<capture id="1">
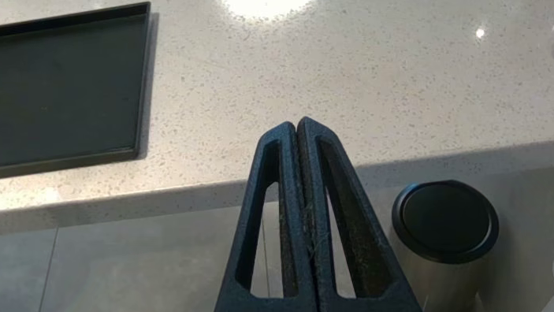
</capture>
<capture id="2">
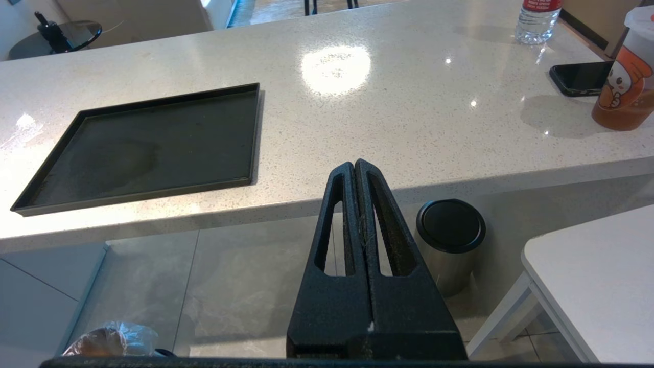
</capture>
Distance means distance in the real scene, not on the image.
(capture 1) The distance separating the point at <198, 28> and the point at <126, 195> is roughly 24.0 centimetres.
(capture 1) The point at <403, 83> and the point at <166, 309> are 94.5 centimetres apart.
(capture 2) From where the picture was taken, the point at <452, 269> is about 99.7 centimetres away.
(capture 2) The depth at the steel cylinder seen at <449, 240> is 94.2 centimetres.
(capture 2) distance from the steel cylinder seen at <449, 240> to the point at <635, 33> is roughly 65.3 centimetres
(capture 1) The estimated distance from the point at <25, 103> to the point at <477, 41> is 47.3 centimetres.
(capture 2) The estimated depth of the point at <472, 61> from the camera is 59.6 centimetres.
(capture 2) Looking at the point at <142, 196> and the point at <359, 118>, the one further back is the point at <359, 118>.
